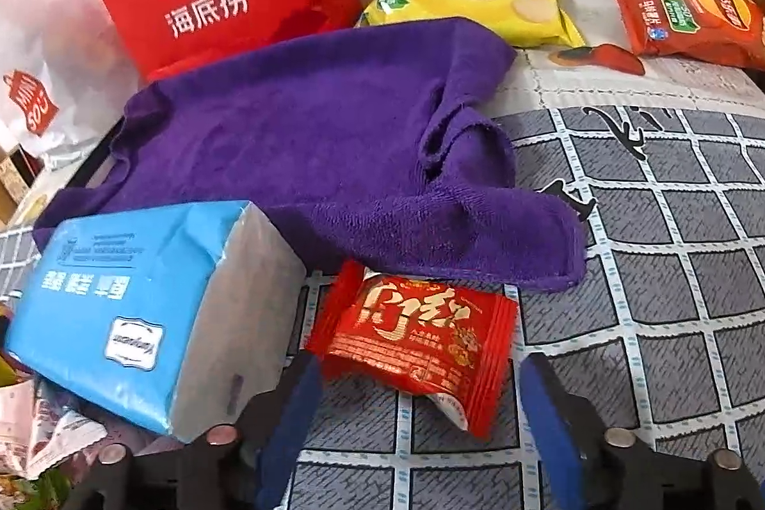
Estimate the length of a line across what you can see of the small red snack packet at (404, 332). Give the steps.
Actual size ~ 7.2 cm
Edges: (326, 302), (506, 372)
Size in pixels = sqrt((506 - 326)**2 + (372 - 302)**2) = 193 px
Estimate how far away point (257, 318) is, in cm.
13.5
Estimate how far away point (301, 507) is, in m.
0.116
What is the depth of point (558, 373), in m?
0.133
